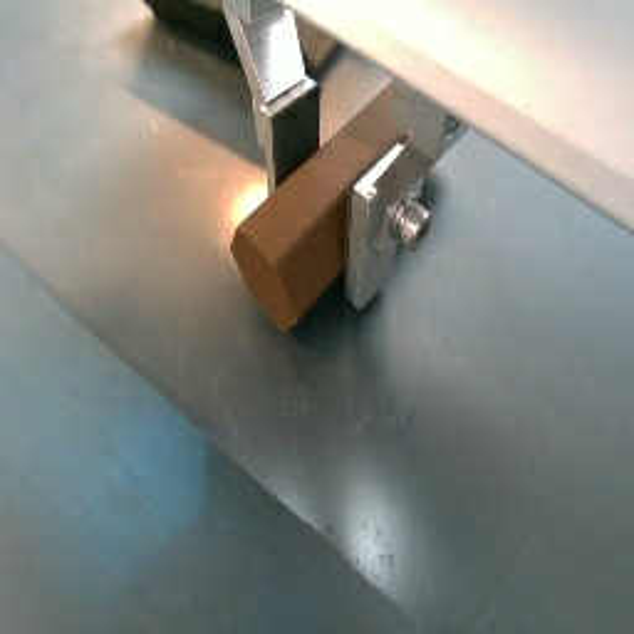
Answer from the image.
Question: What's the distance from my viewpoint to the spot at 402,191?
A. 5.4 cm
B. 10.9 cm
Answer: B

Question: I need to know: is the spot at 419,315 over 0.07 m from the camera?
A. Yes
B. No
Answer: A

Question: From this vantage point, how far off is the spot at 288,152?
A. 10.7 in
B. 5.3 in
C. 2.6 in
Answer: B

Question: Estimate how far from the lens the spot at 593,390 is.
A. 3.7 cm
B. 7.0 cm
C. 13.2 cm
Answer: C

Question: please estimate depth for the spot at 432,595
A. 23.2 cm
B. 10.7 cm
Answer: B

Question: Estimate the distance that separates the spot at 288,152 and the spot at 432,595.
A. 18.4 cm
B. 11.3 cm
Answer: B

